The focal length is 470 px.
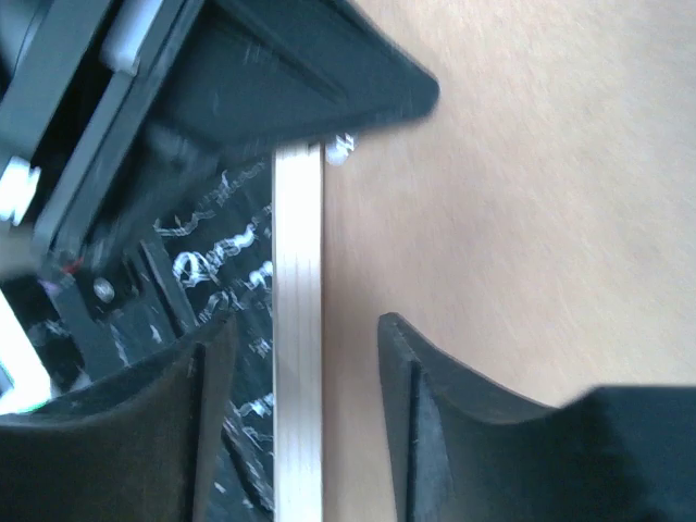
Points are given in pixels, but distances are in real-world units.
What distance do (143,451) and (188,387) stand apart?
0.02m

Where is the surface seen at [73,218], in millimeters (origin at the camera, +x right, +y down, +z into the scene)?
(-67, -10, 111)

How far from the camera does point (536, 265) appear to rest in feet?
0.52

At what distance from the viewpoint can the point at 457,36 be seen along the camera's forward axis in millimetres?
154

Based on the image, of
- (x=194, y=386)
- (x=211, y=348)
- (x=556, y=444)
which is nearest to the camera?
(x=556, y=444)

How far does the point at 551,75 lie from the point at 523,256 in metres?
0.06

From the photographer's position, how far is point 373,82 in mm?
149

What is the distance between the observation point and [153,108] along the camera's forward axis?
0.395 feet

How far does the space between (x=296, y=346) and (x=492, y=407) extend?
83 millimetres

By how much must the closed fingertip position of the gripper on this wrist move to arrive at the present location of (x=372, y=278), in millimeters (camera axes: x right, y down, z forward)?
(22, -13, 9)

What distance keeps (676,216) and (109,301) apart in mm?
449

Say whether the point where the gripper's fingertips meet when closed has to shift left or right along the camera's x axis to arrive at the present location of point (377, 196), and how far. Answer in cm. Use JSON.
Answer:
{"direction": "right", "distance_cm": 2.4}

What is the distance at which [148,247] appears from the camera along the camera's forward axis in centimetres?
42.8

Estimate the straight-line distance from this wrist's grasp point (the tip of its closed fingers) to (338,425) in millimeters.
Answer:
44

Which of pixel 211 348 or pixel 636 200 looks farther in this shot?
pixel 636 200

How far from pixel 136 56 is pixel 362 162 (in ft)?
0.24

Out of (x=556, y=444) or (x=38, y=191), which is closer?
(x=556, y=444)

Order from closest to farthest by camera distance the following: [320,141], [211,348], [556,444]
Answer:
[556,444], [211,348], [320,141]

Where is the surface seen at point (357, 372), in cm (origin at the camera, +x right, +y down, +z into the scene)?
(0.3, 3.9, 16.3)

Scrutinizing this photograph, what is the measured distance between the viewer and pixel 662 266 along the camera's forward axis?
0.505ft

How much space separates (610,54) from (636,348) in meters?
0.10

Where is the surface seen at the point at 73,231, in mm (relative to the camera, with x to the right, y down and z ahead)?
(-67, -7, 112)

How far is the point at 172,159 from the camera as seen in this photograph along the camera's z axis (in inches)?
4.86

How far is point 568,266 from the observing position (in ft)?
0.52

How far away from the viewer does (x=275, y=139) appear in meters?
0.14

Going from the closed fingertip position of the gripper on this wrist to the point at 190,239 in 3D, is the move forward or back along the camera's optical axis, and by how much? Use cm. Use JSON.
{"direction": "forward", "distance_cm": 26.1}

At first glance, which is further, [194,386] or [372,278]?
[372,278]
